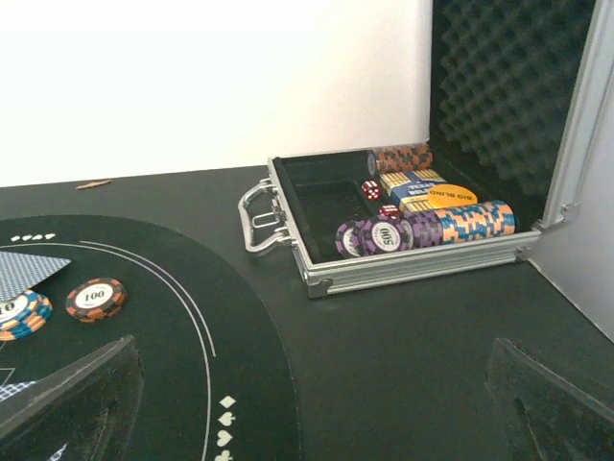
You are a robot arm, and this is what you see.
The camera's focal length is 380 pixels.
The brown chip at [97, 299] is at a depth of 11.1 in.
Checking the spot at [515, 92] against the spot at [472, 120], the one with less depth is the spot at [515, 92].
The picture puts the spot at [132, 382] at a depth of 3.6 in.
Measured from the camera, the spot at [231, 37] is 15.9 in away.
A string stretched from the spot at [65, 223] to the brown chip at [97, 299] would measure 5.9 in.
